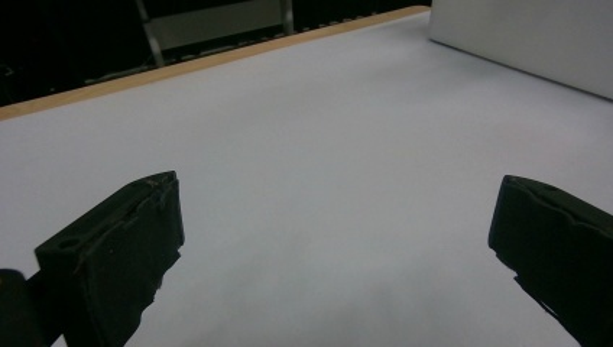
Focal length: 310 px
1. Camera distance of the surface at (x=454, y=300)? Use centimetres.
16.8 centimeters.
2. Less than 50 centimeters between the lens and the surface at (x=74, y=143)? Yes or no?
Yes.
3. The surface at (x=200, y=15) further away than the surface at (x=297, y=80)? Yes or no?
Yes.
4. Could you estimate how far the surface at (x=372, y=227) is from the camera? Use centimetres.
20.7 centimeters.
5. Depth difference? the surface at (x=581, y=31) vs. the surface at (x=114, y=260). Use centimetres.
24.9 centimeters.
